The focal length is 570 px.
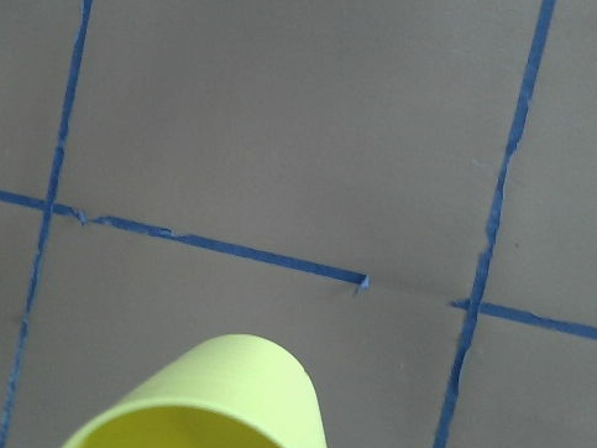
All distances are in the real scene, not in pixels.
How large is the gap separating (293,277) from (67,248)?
0.711ft

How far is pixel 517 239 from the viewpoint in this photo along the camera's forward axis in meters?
0.48

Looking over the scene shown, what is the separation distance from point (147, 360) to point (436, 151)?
1.047ft

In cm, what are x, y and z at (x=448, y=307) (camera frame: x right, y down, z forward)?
(12.6, 7.0, 48.9)

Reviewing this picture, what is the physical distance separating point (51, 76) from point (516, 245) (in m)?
0.45

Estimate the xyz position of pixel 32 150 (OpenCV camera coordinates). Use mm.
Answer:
(-253, -70, 535)

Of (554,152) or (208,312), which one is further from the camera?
(208,312)

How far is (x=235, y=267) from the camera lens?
51.2 cm

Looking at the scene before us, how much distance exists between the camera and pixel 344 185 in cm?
49.8

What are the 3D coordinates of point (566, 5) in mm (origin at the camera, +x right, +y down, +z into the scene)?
(218, -178, 470)

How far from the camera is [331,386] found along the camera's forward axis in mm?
503

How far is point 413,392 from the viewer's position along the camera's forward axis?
1.621 feet

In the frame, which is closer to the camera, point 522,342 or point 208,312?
point 522,342

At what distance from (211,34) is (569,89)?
30.7 centimetres

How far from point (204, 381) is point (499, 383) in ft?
1.25

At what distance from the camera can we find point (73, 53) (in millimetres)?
527

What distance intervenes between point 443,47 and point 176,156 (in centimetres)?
25.1

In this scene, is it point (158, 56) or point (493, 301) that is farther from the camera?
point (158, 56)

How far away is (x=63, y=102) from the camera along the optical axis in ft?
1.74

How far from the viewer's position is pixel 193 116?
51.4 centimetres

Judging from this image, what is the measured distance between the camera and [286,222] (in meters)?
0.51
